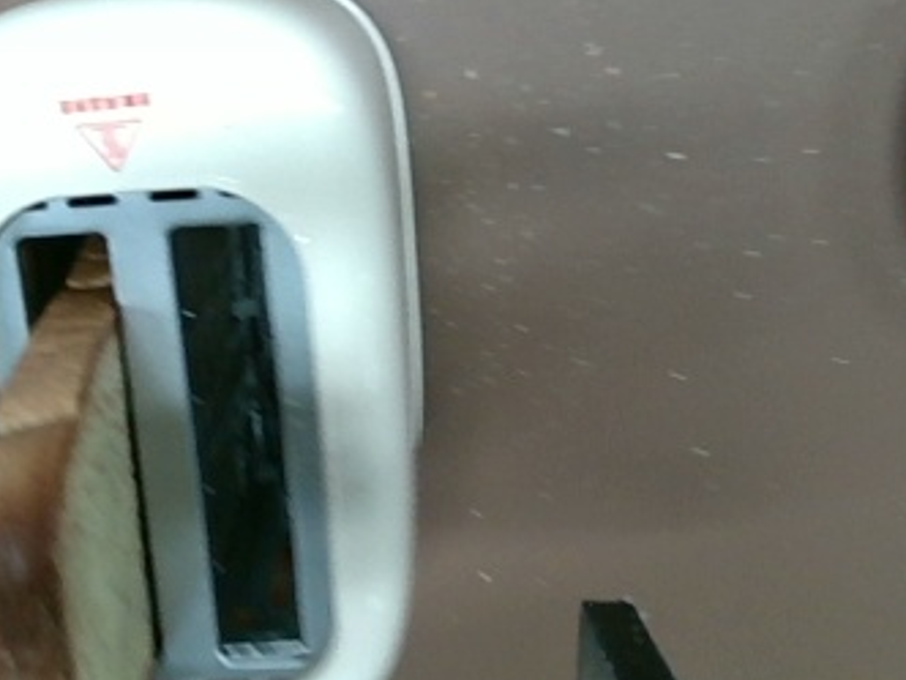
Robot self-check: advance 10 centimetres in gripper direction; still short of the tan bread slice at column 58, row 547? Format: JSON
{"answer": false}
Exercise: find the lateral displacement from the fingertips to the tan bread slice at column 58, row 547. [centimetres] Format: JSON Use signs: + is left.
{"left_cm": 4.8}
